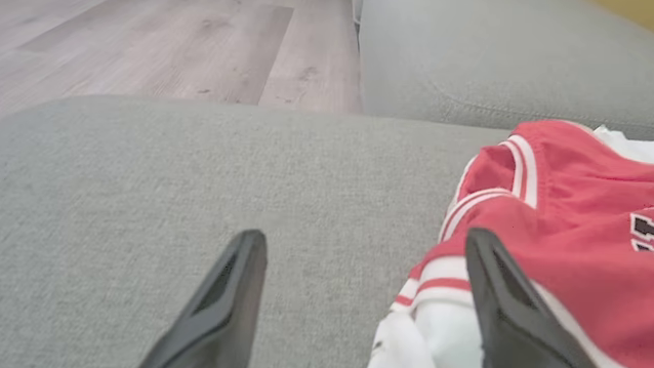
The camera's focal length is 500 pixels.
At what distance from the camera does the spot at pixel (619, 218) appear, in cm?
It's roughly 23.9 centimetres from the lens.
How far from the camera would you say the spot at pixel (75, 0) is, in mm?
Its depth is about 1982 millimetres.
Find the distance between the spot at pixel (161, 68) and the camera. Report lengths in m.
Around 1.467 metres.
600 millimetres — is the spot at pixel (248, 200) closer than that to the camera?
Yep.
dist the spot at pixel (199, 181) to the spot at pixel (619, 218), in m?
Around 0.224 metres.
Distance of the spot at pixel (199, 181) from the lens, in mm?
Around 288 millimetres.
